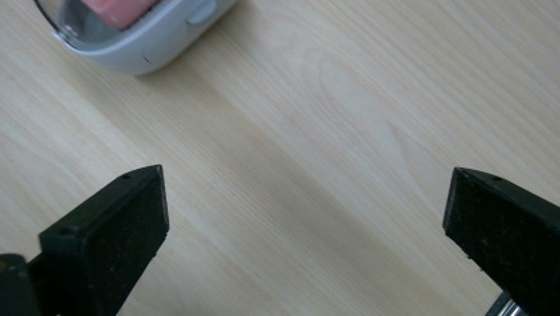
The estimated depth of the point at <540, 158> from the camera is 0.227m.
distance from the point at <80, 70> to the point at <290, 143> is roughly 0.155m
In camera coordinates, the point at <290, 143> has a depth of 0.211m.
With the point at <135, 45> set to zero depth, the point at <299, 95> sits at 0.051m.
